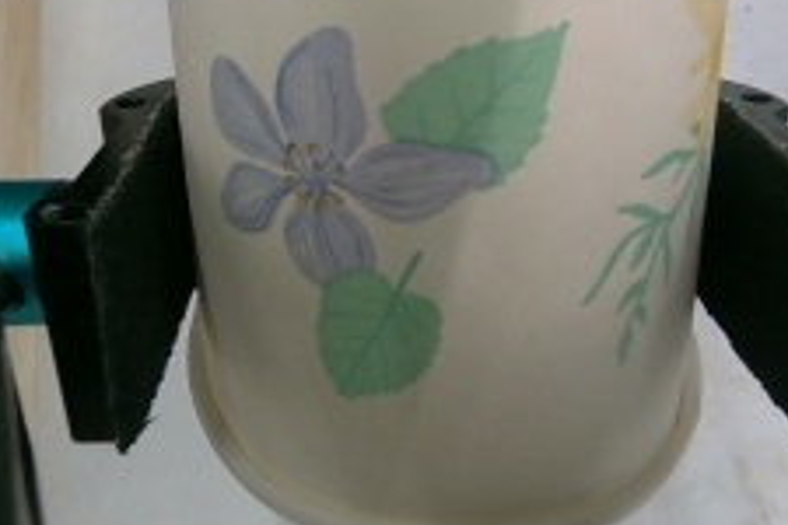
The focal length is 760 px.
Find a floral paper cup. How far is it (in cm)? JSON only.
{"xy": [439, 131], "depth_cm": 7.3}
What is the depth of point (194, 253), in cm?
9.9
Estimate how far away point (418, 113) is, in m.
0.073
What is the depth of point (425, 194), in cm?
7.5
